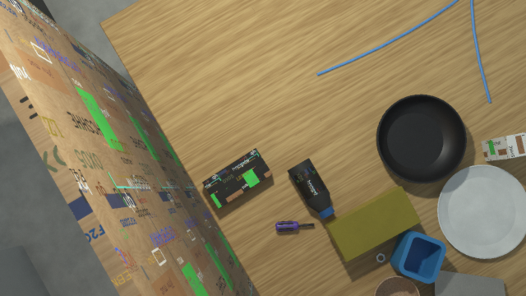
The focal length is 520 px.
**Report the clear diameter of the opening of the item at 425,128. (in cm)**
16.2 cm

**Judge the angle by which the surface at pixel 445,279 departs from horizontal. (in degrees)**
29 degrees

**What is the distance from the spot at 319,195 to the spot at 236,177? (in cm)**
15.8 cm

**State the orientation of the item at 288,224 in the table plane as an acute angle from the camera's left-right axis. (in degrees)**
3 degrees

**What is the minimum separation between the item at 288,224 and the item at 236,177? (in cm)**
8.1 cm

